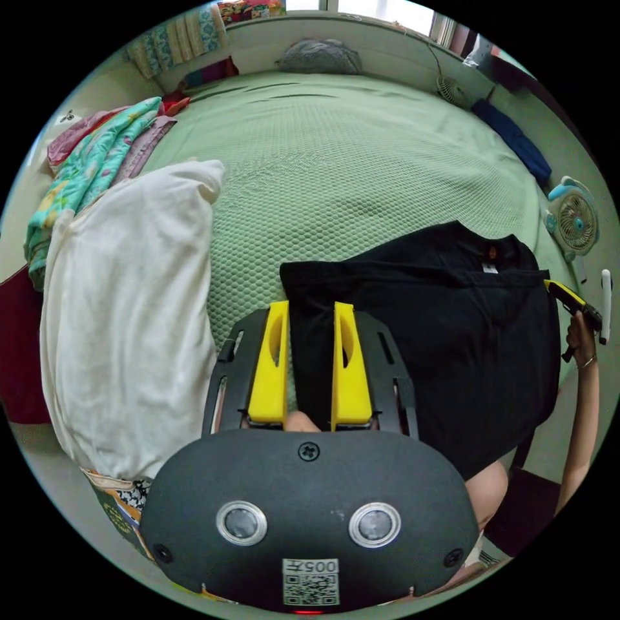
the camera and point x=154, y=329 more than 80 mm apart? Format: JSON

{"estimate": true}

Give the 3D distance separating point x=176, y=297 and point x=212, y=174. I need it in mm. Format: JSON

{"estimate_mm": 120}

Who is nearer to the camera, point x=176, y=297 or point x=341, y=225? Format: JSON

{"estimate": "point x=176, y=297"}

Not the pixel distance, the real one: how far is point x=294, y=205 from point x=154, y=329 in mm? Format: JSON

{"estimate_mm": 219}

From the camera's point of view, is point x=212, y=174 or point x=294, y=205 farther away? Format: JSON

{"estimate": "point x=294, y=205"}

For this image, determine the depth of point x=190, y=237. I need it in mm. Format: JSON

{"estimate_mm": 121}

